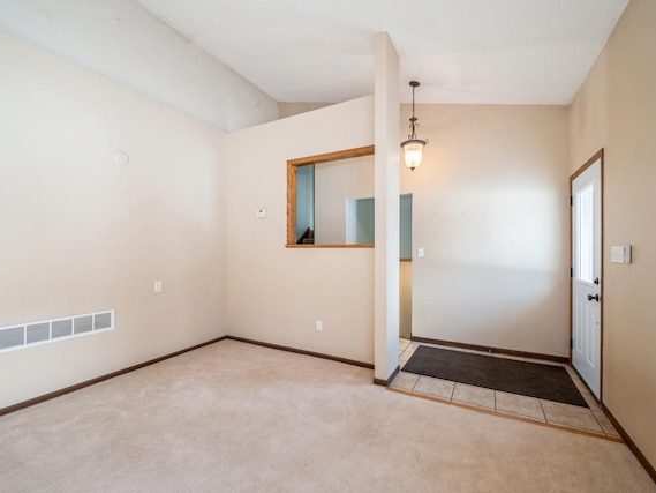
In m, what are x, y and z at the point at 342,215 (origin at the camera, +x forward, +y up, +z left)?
(4.92, 0.50, -0.25)

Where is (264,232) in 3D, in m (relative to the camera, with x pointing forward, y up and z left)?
(3.91, 0.18, 0.81)

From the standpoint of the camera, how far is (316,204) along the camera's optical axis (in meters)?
5.19

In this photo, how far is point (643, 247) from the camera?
1820 millimetres

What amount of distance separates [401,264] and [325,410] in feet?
10.9

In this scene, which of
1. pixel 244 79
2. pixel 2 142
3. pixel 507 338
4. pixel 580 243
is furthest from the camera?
pixel 244 79

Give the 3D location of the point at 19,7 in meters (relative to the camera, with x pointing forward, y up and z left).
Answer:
(2.44, 1.89, 2.44)

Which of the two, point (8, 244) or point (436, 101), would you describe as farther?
point (436, 101)

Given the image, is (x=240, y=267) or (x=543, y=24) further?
(x=240, y=267)

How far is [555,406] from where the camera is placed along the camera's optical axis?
244cm

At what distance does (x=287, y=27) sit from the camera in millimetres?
2965

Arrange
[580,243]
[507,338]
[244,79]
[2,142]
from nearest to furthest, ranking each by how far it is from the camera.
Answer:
[2,142] → [580,243] → [507,338] → [244,79]

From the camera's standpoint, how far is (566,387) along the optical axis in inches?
110

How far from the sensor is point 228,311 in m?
4.21

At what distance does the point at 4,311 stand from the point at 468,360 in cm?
427

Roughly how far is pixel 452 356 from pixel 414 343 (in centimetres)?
60

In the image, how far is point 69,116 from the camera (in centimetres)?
264

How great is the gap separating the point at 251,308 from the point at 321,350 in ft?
3.69

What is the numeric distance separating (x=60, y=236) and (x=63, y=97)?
1172mm

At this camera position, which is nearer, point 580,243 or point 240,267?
point 580,243

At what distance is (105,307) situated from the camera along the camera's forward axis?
291cm

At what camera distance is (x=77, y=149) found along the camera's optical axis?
106 inches

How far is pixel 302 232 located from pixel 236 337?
8.54 ft
